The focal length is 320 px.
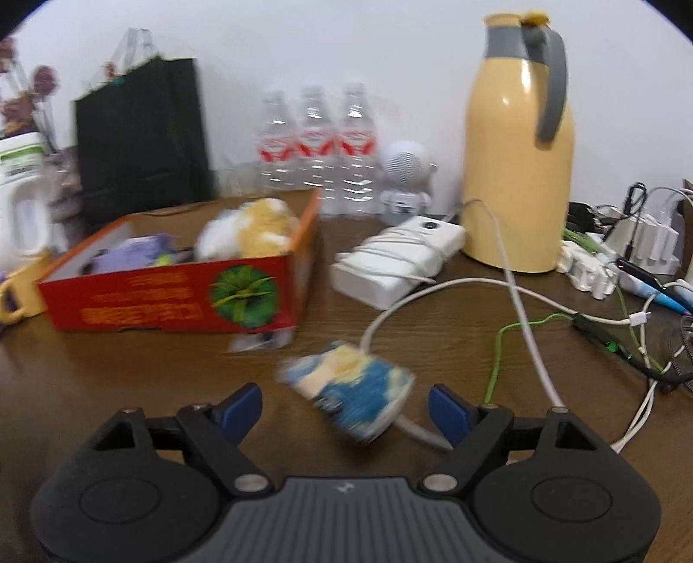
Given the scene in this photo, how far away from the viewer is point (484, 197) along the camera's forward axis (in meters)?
0.317

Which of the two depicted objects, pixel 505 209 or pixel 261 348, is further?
pixel 505 209

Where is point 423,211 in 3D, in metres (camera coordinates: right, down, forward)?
(0.118, -0.159, 0.483)

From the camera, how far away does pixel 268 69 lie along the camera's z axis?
1.328 ft

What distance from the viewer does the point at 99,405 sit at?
192mm

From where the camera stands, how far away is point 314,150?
43.5cm

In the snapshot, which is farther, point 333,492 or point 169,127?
point 169,127

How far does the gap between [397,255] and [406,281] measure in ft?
0.094

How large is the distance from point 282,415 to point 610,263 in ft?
1.262

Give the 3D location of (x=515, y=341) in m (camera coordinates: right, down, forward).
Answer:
(0.136, 0.024, 0.238)

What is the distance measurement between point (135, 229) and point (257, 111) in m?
0.280

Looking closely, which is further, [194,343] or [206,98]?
[206,98]

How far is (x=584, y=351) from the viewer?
8.69 inches

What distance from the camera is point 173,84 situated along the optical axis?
1.151ft

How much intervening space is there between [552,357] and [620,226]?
203 mm

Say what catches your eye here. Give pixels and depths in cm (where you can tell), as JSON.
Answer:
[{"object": "brown wood-grain table", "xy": [151, 381], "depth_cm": 21.7}, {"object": "small crinkled blue-and-cream packet", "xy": [346, 389]}, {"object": "white charging cable", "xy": [526, 333]}]

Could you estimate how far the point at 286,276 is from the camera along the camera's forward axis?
9.11 inches

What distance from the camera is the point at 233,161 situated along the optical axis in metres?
0.501
